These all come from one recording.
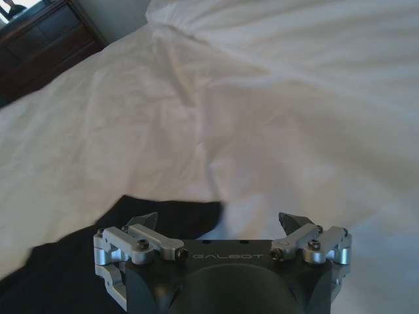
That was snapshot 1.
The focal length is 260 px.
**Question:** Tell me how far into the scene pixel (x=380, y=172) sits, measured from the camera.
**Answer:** 9.6 inches

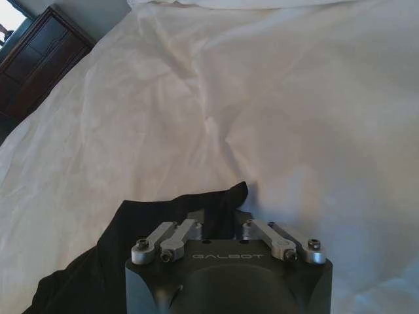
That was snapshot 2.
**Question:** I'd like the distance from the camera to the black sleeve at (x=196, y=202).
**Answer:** 9.9 inches

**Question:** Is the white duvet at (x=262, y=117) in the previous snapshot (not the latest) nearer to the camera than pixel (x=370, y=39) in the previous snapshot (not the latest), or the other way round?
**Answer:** pixel (x=370, y=39) in the previous snapshot (not the latest)

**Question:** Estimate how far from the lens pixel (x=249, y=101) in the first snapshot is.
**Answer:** 17.5 inches

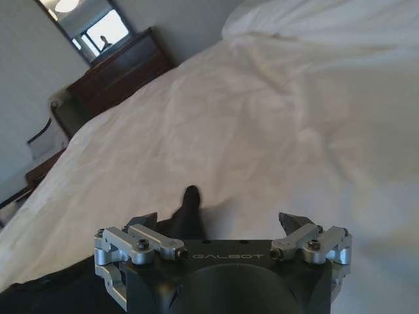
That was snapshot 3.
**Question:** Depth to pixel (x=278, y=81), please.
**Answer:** 20.1 inches

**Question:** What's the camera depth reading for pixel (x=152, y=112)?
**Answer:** 33.4 inches

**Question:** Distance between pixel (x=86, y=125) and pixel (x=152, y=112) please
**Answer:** 31.2 inches

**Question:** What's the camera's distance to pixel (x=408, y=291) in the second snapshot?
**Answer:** 5.3 inches

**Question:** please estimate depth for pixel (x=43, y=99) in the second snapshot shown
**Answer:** 103.6 inches

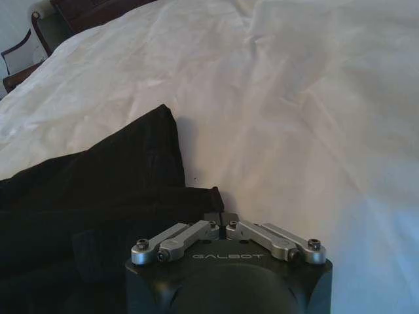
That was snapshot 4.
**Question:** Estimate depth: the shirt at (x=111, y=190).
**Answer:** 11.3 inches

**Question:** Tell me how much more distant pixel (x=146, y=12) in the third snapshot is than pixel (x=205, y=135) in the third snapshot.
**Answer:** 96.7 inches

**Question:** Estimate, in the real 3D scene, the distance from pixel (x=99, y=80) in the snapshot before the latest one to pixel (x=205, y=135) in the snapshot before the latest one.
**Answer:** 107.4 inches

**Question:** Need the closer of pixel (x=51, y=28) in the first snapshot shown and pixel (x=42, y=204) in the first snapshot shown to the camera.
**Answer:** pixel (x=42, y=204) in the first snapshot shown

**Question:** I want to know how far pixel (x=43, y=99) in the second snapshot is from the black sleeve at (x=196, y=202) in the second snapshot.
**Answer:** 117.4 inches

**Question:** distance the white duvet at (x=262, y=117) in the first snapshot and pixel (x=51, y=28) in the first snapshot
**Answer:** 111.3 inches

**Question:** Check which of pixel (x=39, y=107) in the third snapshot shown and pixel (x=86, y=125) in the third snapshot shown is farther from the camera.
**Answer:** pixel (x=39, y=107) in the third snapshot shown

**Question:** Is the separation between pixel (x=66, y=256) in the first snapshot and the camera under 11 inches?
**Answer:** no

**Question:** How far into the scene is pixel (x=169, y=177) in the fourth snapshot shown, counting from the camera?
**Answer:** 10.8 inches

